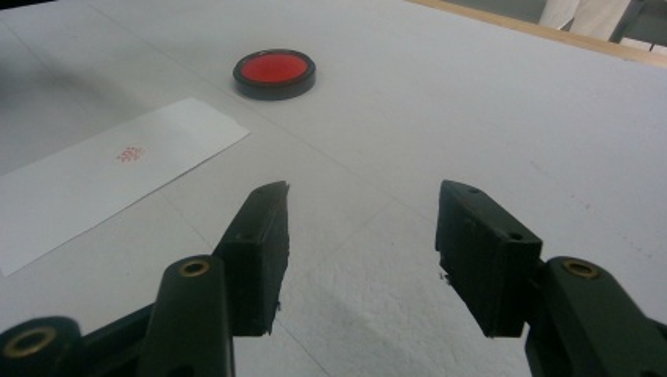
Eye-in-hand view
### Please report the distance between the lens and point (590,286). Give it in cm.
The depth of point (590,286) is 6.1 cm.

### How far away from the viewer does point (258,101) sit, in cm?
Looking through the camera, point (258,101) is about 27.1 cm away.

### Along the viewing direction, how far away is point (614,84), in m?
The estimated depth of point (614,84) from the camera is 0.285 m.

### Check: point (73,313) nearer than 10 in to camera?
yes

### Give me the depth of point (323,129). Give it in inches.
Looking through the camera, point (323,129) is about 9.6 in away.

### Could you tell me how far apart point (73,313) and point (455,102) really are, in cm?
The vector from point (73,313) to point (455,102) has a length of 27.0 cm.

